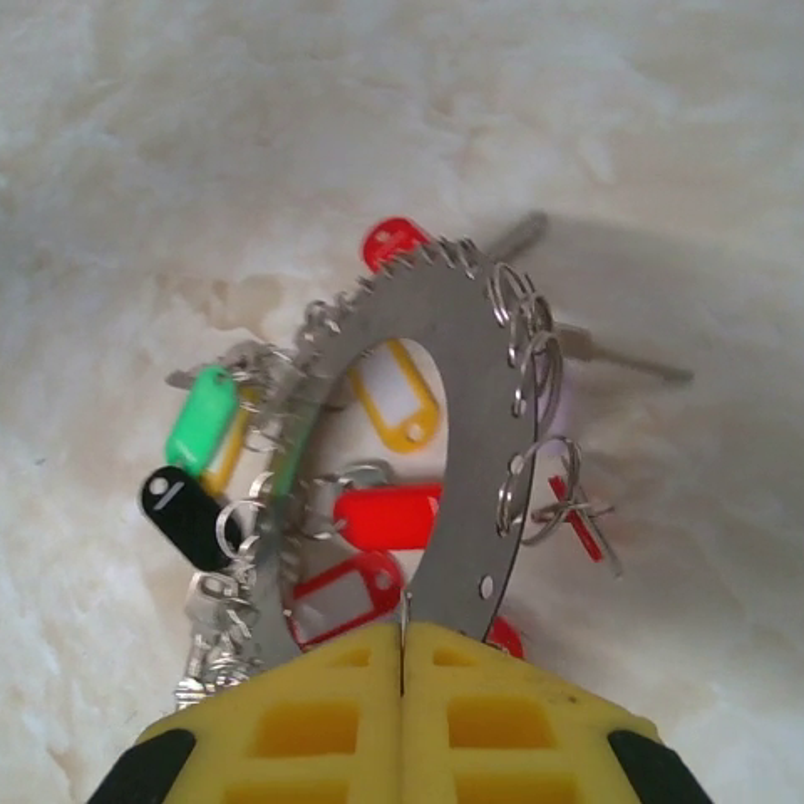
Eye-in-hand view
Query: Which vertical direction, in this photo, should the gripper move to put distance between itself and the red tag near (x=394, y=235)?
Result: down
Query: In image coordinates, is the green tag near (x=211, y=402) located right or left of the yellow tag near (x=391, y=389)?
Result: left
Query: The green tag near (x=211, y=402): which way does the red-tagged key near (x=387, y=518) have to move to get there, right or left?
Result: left
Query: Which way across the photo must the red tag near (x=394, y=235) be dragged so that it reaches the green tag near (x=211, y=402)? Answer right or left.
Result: left
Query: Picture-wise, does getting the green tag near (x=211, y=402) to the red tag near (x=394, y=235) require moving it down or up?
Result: up
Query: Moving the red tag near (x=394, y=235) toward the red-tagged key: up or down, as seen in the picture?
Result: down
